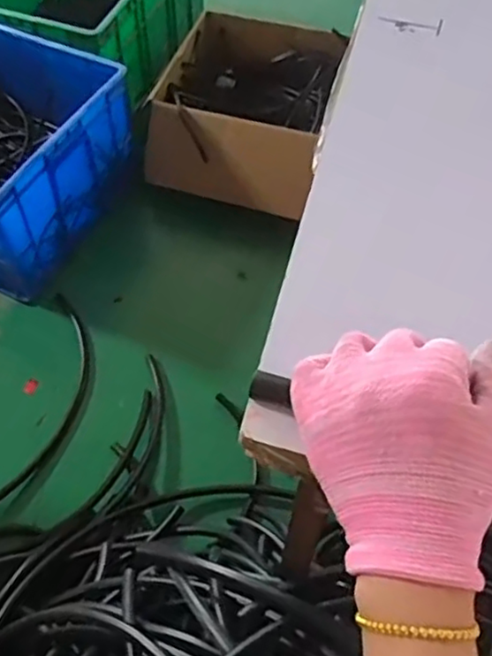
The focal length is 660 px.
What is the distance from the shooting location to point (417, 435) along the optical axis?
0.29 meters

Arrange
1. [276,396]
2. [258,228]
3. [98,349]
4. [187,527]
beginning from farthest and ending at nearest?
[258,228], [98,349], [187,527], [276,396]

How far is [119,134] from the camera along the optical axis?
49.98 inches

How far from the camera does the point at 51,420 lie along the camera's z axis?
1078 mm

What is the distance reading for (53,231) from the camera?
46.62 inches

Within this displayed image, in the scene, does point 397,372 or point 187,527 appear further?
point 187,527

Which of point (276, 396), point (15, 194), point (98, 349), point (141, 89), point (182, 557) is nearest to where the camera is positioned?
point (276, 396)

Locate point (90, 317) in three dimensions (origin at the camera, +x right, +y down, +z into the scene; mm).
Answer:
(-291, -19, 1215)

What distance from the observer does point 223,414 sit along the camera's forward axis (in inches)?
42.27

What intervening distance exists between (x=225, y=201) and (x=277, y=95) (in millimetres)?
330

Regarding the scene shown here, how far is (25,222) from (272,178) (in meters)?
0.46

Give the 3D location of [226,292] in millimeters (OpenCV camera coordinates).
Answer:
(-37, -67, 1218)

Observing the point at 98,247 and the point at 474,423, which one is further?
the point at 98,247

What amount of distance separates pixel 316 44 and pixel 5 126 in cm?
67.2

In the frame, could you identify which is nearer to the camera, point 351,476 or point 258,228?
point 351,476

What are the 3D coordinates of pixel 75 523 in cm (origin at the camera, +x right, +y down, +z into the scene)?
(-25.1, 28.7, 96.4)

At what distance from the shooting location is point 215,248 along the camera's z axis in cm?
127.2

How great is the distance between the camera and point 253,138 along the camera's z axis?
1220 mm

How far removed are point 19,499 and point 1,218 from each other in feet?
1.47

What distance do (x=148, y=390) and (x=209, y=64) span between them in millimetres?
750

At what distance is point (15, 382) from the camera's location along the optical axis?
3.643 feet

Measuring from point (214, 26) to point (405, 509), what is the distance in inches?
52.86

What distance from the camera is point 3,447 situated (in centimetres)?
104.9
